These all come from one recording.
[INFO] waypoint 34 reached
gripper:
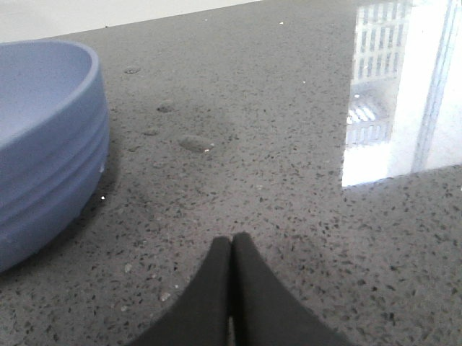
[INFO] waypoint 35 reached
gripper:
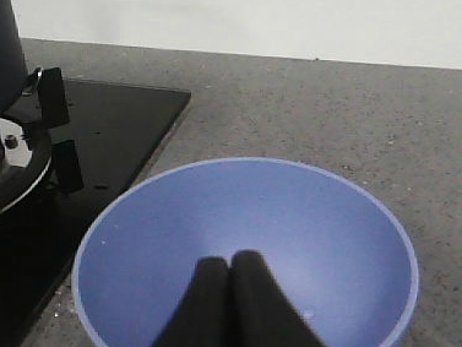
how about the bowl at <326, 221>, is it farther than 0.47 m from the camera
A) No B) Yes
A
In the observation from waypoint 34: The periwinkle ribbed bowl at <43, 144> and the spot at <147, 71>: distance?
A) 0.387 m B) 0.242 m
B
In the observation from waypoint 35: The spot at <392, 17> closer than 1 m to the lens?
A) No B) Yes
B
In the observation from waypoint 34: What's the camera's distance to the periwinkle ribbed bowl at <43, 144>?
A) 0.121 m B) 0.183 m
A
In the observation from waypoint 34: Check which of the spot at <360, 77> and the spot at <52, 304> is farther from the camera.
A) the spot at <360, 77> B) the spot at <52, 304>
A
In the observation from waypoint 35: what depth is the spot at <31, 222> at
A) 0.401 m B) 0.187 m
A
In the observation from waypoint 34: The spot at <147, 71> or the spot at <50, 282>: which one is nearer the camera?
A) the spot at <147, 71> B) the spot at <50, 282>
B
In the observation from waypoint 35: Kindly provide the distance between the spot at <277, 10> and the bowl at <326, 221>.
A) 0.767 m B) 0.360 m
B
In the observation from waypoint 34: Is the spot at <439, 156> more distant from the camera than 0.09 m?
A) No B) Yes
B
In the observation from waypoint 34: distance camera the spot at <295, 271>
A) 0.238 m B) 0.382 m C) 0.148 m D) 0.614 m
C
